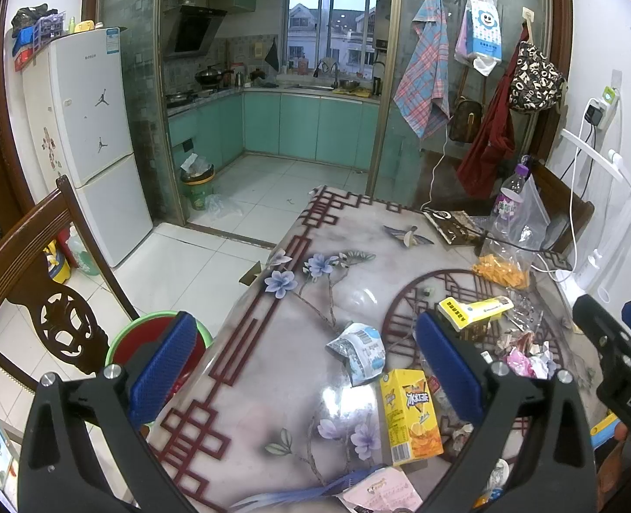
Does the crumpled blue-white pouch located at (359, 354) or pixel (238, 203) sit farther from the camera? pixel (238, 203)
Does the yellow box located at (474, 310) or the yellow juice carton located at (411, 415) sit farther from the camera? the yellow box
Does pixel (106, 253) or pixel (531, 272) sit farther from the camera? pixel (106, 253)
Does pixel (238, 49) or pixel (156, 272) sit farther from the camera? pixel (238, 49)
